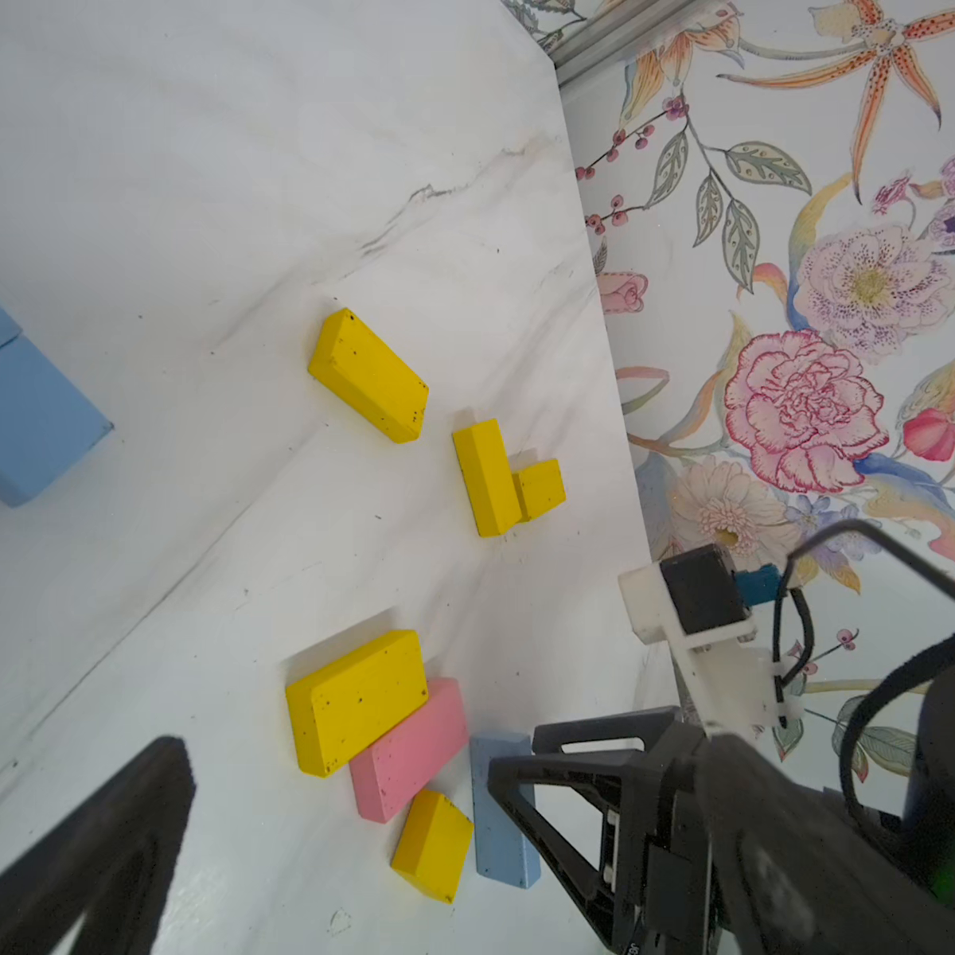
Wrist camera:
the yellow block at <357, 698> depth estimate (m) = 0.20
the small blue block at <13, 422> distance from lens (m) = 0.13
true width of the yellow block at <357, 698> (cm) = 3
